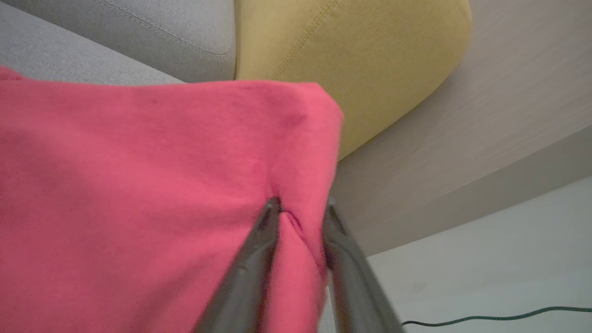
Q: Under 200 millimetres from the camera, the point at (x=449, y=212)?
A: no
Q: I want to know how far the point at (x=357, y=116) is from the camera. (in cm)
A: approx. 46.1 centimetres
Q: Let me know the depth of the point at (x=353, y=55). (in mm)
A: approx. 352 millimetres
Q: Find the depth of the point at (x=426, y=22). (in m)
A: approx. 0.332 metres
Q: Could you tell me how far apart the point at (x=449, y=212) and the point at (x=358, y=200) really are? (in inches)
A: approx. 7.2 inches
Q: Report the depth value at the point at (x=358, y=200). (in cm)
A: approx. 54.5 centimetres
